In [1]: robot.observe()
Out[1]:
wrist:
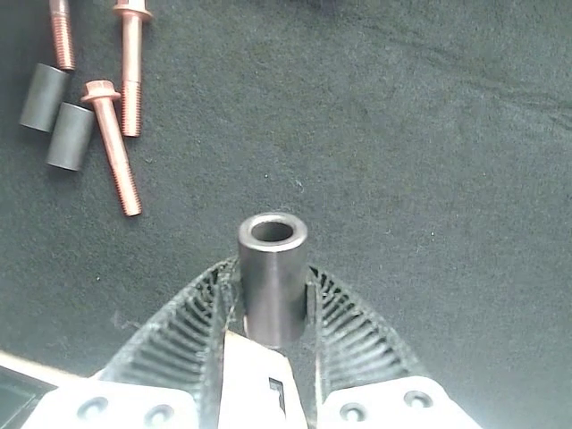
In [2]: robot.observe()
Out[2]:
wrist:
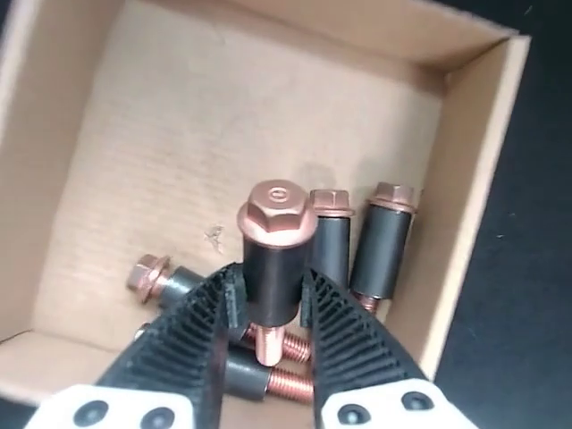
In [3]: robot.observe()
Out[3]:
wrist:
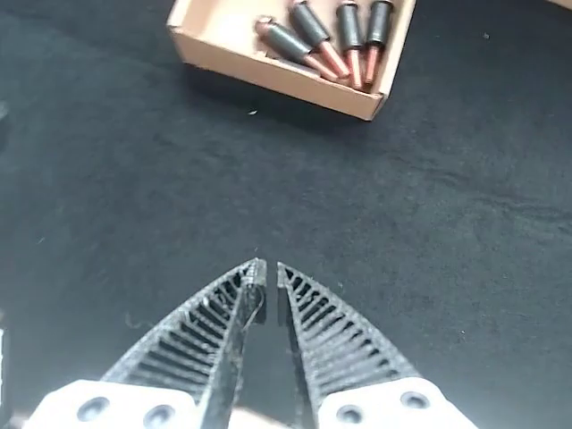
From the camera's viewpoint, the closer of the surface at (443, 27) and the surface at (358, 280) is the surface at (358, 280).
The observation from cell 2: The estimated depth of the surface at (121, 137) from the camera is 17 cm.
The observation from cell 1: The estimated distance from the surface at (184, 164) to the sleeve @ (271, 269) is 16 cm.
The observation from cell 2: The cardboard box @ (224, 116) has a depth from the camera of 17 cm.
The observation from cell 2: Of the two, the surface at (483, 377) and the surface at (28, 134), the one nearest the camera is the surface at (28, 134).
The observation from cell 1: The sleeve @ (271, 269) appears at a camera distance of 11 cm.
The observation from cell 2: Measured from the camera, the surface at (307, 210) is 11 cm away.
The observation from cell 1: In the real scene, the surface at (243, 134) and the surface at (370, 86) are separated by 9 cm, point to point.
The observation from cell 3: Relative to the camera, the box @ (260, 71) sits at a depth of 30 cm.
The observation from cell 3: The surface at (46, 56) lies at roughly 33 cm from the camera.
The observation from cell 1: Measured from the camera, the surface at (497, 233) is 28 cm away.
